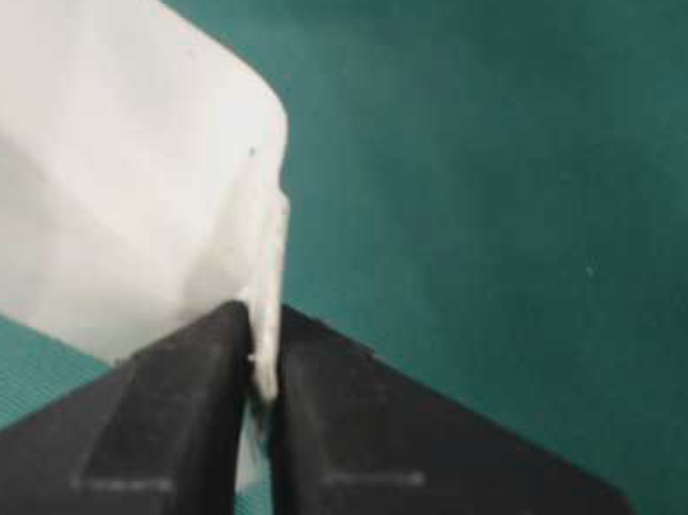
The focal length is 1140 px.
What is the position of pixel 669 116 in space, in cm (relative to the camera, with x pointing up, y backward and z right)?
(3.9, -32.9, 9.0)

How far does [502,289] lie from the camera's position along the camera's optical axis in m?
0.28

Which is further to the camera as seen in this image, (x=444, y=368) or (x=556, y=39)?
(x=556, y=39)

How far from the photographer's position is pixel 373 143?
310 mm

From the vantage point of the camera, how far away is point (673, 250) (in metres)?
0.30

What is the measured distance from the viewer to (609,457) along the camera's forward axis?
25.3 cm

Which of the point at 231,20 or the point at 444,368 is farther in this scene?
the point at 231,20

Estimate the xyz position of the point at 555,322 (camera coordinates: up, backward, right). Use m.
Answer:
(-0.016, -0.276, 0.050)

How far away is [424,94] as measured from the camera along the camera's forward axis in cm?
32.5

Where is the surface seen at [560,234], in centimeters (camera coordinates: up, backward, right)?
(0.6, -29.5, 5.4)

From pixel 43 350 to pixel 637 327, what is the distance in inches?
5.50

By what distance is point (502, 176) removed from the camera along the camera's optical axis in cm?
30.7

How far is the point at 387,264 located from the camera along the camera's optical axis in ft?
0.93

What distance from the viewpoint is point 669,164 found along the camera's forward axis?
0.32 meters

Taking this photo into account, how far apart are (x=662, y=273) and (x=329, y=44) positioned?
0.373ft

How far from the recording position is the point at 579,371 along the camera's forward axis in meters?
0.27

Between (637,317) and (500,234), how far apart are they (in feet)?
0.13

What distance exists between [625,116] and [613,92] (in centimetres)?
1.0

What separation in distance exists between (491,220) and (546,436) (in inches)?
2.55
